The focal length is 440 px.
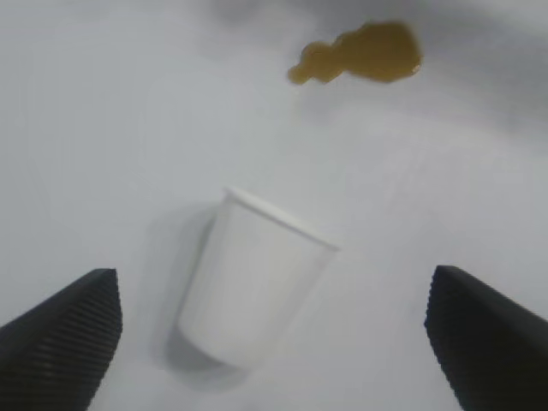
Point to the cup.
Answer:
(253, 287)

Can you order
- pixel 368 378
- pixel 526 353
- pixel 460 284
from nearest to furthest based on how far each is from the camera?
pixel 526 353 < pixel 460 284 < pixel 368 378

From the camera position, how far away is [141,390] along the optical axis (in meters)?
0.248

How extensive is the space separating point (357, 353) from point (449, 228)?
9.0 cm

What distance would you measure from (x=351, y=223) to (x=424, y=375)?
9.2cm

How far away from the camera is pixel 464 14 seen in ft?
0.938

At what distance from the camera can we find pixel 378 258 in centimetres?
25.7

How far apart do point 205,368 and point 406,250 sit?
132 mm

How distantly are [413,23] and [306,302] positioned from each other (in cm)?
18.8

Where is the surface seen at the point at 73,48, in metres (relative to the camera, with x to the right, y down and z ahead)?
(-0.130, -0.092, 0.282)

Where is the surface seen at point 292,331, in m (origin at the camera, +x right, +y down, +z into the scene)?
(0.007, 0.078, 0.251)

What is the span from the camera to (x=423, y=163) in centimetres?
26.7

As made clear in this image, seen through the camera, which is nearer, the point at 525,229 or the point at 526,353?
the point at 526,353

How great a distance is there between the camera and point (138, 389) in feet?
0.813

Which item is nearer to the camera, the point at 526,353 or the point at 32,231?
the point at 526,353

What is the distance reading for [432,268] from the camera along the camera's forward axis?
256 mm

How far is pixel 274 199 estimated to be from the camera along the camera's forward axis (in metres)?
0.265

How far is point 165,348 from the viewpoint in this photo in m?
0.251
